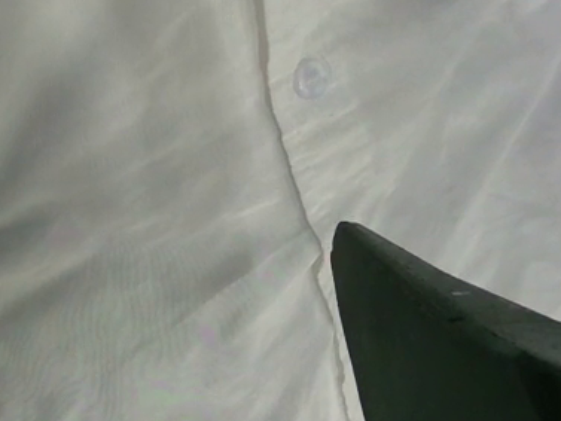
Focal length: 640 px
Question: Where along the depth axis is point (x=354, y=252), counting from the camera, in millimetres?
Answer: 138 mm.

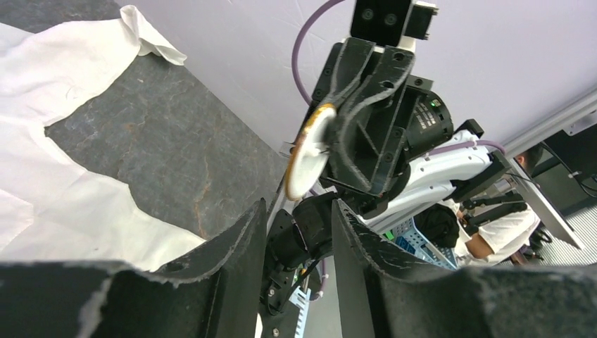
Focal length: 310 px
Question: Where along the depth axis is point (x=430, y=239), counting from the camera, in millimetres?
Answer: 918 mm.

